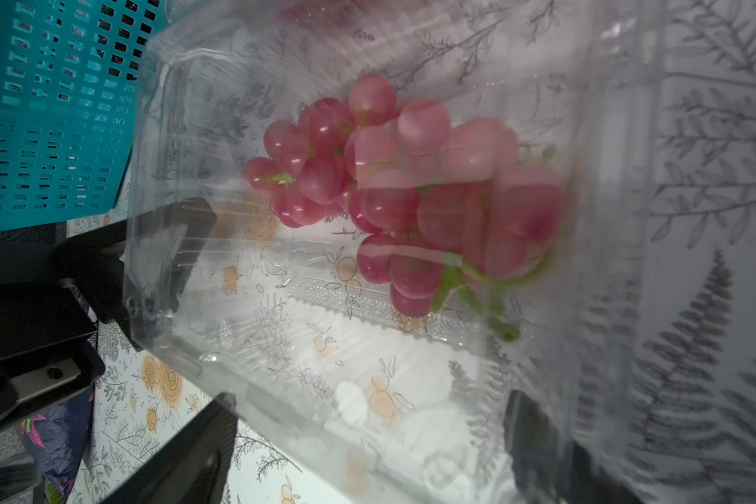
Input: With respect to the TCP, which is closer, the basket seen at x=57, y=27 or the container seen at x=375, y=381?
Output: Should be the container.
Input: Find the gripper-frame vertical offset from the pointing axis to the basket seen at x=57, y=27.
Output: Go 11.7 cm up.
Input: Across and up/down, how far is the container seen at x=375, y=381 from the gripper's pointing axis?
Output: It's 0.4 cm right and 3.4 cm down.
